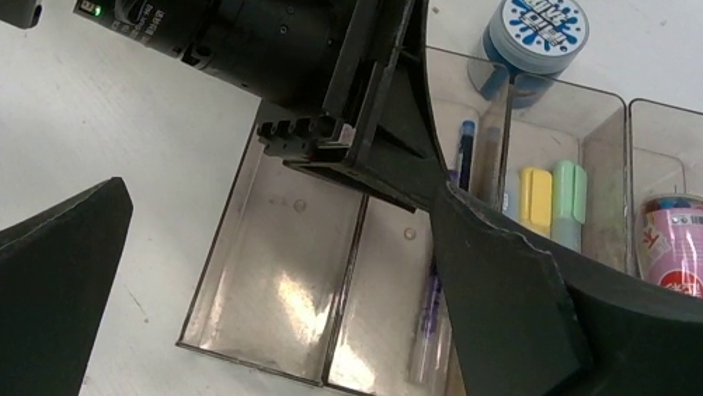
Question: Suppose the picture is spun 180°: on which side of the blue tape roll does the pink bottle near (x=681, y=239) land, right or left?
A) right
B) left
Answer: B

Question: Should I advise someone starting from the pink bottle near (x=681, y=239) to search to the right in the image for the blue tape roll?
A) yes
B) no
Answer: B

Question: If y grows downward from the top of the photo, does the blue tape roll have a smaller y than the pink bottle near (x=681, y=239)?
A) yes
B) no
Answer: A

